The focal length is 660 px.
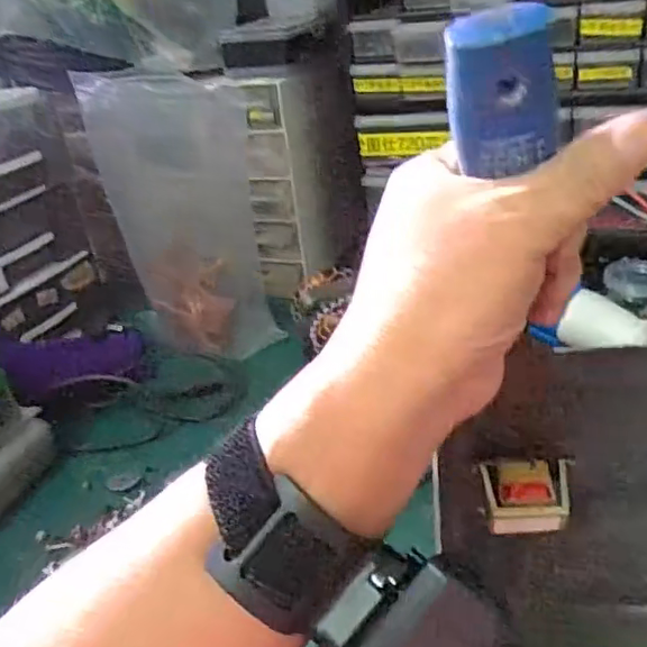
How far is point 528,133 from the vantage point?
7.72 inches

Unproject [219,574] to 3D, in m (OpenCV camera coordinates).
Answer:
(-0.030, 0.072, 0.189)

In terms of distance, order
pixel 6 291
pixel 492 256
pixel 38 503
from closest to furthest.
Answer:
pixel 492 256 < pixel 38 503 < pixel 6 291

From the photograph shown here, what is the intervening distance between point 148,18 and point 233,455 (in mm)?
683

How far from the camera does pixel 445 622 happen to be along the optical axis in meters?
0.194

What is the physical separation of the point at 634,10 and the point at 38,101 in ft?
2.016

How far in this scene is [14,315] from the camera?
0.735m

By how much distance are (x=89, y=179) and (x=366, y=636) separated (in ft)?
2.350

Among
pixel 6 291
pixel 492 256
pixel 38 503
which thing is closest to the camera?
pixel 492 256

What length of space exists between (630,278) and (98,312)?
2.039 feet

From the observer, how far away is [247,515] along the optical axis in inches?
7.54

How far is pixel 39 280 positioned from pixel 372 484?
671mm

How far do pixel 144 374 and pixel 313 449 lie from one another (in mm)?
552

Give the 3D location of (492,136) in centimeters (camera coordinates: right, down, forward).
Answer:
(5.1, -5.6, 19.7)

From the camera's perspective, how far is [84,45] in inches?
29.04

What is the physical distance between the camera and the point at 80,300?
2.638ft

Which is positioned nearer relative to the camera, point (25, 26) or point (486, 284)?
point (486, 284)

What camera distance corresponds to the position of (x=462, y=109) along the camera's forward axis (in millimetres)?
194

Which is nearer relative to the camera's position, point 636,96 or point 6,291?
point 636,96

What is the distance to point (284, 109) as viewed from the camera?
0.747 metres

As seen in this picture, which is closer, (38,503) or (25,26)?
(38,503)

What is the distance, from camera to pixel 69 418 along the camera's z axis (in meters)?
0.624

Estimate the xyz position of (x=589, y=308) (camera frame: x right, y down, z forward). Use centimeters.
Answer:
(26.8, -1.5, 66.1)
